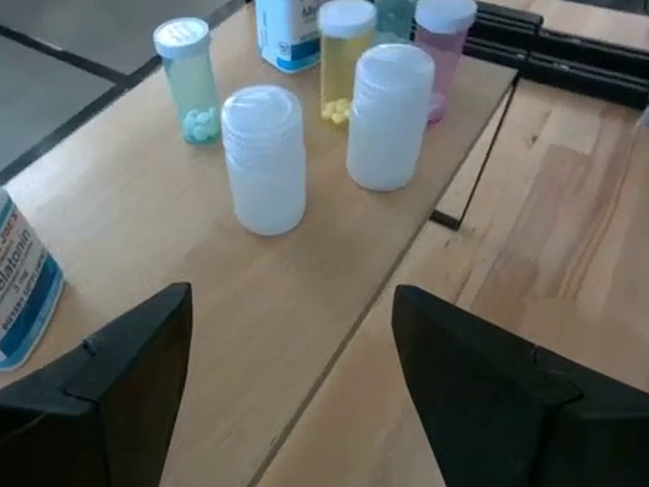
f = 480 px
A tool is carried from the yellowish bottle at <346, 14> straight over to the pink bottle at <444, 8>. Does it head left or right in the picture?
=> right
Numbering the items starting from the image's right edge, which gets number 1, the yellowish bottle at <346, 14> or the pink bottle at <444, 8>?
=> the pink bottle
